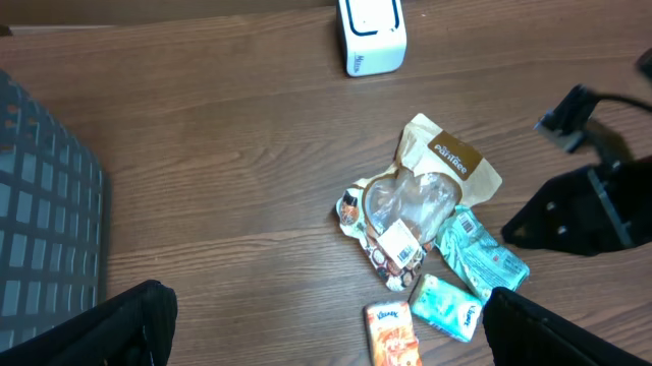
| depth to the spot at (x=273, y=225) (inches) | 17.4 |
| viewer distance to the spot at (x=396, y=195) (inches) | 16.5 |
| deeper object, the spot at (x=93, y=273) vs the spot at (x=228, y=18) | spot at (x=228, y=18) |
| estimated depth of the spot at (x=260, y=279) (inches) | 16.5 |
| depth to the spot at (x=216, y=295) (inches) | 16.2 |
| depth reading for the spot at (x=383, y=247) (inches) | 15.9 |
